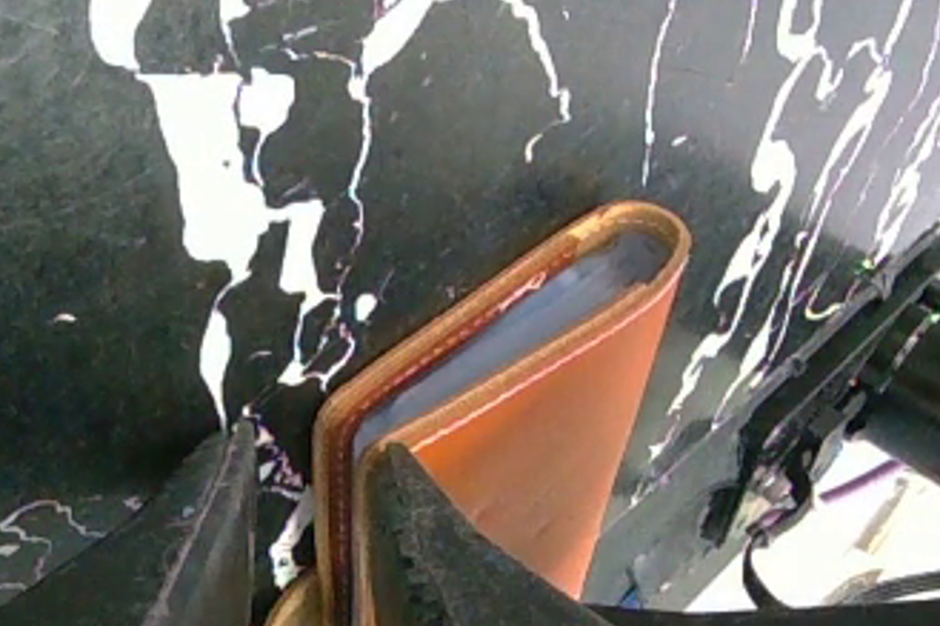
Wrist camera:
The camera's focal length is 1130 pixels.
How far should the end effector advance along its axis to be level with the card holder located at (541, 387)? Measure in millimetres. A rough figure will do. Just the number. 18
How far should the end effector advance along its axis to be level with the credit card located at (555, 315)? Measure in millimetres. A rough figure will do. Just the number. 31
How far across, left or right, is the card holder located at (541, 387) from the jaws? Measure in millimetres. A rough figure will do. right 35
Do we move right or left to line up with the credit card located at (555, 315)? right
